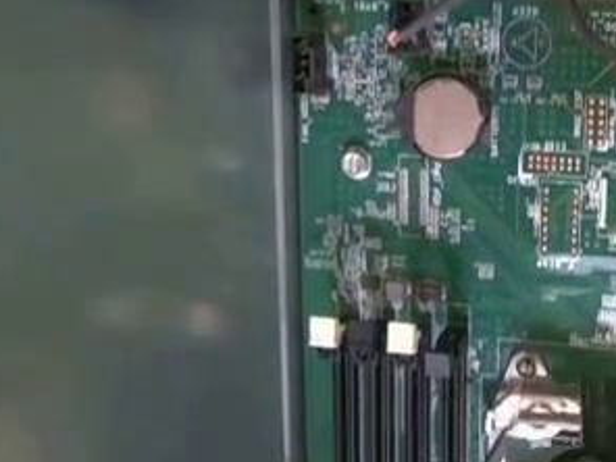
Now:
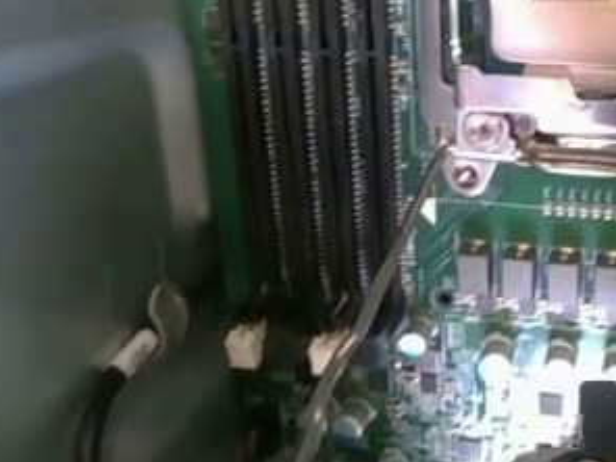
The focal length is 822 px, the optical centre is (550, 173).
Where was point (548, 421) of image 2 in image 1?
out of view
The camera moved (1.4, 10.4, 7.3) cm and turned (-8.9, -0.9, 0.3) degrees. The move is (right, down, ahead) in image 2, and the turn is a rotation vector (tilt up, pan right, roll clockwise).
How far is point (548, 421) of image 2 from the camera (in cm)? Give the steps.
In image 1: out of view, so can't triangulate
Depth by eye ~ 20.4 cm
